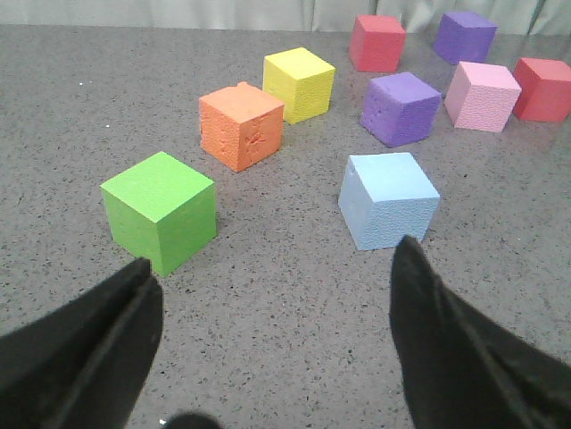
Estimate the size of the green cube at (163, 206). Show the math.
True span ≈ 9.0 cm
Opposite edges: (118, 243), (202, 175)
Span in pixels = √((202 - 118)² + (243 - 175)²) = 108 px
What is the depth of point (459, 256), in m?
0.390
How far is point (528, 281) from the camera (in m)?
0.374
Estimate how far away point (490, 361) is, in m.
0.074
